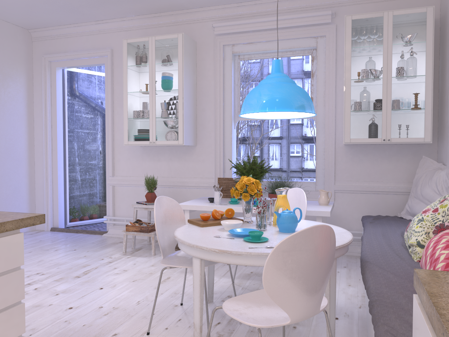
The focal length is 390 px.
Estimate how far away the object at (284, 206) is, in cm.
270.0
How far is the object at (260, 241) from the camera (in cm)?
225.5
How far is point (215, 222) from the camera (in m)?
2.830
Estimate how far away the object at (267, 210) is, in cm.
275.9
